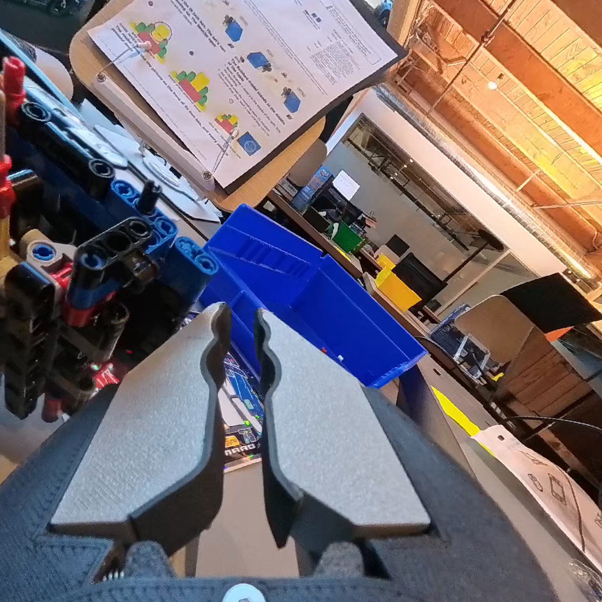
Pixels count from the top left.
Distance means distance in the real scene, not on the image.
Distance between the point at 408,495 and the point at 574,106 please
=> 6231 millimetres
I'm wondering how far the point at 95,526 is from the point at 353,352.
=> 553 millimetres
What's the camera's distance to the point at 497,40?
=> 5110 millimetres
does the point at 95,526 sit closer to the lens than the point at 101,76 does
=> yes
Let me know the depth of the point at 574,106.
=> 5123 millimetres
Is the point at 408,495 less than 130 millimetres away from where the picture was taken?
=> yes
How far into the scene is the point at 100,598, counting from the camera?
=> 42 millimetres
